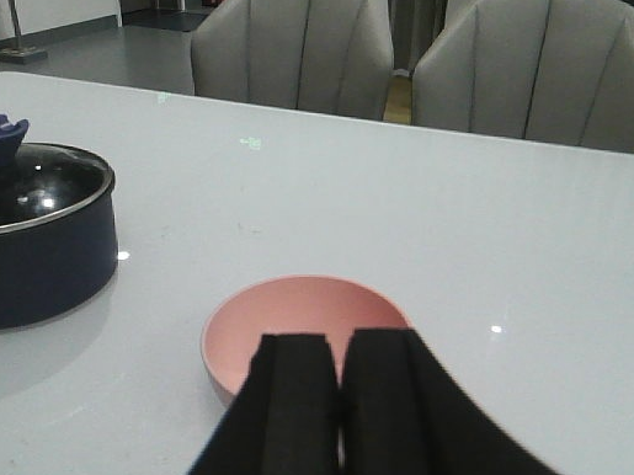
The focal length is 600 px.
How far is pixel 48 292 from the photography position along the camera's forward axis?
0.471 metres

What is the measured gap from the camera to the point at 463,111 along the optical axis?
49.81 inches

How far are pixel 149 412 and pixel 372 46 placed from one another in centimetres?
103.8

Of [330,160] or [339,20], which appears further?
[339,20]

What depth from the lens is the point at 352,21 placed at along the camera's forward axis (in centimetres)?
132.4

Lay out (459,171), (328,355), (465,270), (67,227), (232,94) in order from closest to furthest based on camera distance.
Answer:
(328,355), (67,227), (465,270), (459,171), (232,94)

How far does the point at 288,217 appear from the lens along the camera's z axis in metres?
0.656

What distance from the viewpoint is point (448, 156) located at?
0.828 m

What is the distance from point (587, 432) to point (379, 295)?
16.0 centimetres

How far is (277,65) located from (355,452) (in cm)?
140.6

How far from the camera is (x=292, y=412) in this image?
0.089 meters

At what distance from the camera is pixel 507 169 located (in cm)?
79.4

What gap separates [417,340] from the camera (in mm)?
109

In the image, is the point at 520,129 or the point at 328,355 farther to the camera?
the point at 520,129

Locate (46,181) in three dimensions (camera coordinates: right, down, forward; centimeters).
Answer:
(-21.5, -4.5, 48.7)

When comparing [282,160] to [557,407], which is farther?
[282,160]

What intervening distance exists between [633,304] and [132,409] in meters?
0.419

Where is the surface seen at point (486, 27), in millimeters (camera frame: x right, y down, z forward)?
(351, -434, 1237)

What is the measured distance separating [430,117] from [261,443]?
121.4cm

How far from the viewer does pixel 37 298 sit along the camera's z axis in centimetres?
46.8

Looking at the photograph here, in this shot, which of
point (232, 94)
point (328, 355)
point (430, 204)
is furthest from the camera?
point (232, 94)

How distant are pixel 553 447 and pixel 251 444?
1.192 ft

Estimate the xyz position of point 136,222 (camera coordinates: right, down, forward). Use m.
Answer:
(-0.188, -0.016, 0.635)
